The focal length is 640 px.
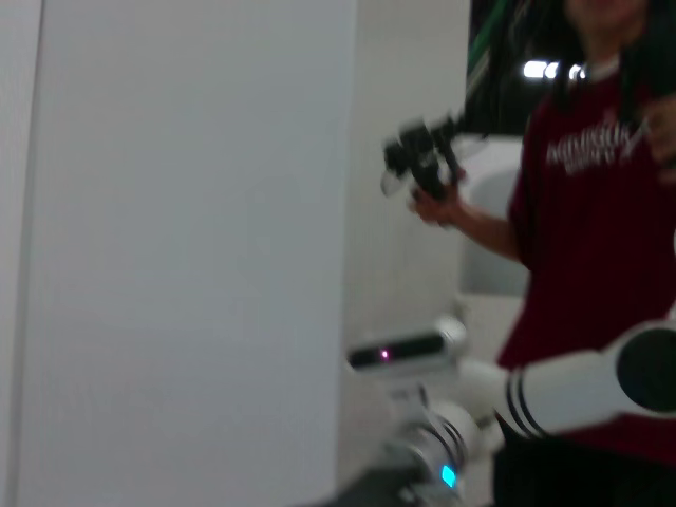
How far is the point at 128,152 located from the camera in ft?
2.64

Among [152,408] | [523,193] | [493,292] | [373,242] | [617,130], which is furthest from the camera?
[493,292]

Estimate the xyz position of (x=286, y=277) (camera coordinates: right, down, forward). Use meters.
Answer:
(-0.055, 0.027, 0.809)

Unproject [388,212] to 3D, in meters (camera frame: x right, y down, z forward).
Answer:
(0.170, -0.128, 1.898)

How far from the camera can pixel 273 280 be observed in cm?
80.8

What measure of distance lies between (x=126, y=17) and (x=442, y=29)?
124.7 cm

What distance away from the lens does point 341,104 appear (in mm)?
820

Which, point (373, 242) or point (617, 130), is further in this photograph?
point (373, 242)

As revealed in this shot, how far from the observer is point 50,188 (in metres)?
0.80

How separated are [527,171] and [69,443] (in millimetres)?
881

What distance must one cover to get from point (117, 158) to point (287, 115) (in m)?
0.22

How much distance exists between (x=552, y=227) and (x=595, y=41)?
31.8 centimetres

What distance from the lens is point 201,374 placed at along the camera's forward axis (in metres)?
0.80

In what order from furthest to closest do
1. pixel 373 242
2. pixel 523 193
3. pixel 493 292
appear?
pixel 493 292 > pixel 373 242 > pixel 523 193

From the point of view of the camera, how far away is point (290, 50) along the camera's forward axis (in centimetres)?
81.8

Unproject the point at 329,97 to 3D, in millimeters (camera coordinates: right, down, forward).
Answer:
(-2, -202, 819)

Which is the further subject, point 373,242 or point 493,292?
point 493,292

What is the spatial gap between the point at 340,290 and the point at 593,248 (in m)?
0.47

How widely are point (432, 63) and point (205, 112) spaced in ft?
3.94

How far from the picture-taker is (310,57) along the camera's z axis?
0.82 m

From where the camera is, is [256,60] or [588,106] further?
[588,106]

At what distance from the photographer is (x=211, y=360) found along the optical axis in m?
0.80

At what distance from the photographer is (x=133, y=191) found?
803mm
